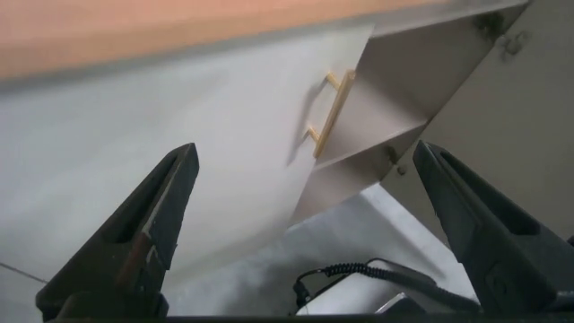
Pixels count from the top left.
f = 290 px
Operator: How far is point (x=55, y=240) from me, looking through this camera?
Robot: 25.1 cm.
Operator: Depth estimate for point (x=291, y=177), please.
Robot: 46.4 cm.
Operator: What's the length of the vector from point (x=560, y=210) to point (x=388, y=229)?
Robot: 46.1 cm.
